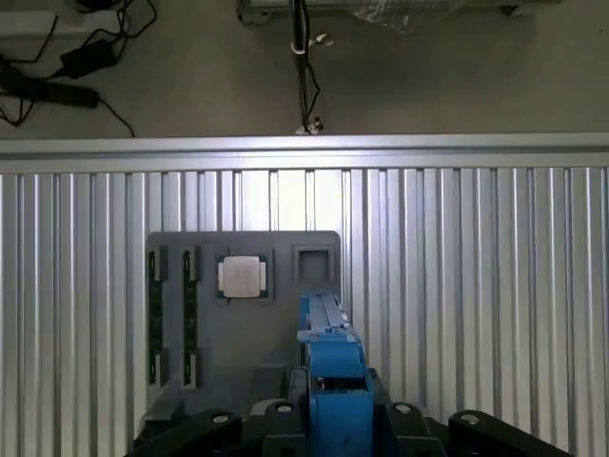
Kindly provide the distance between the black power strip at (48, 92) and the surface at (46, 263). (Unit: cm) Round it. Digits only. 114
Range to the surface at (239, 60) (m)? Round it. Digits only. 1.26
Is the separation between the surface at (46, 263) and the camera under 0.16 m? no
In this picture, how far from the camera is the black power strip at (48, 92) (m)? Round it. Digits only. 1.25
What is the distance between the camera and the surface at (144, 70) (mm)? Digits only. 1255
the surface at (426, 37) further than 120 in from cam no
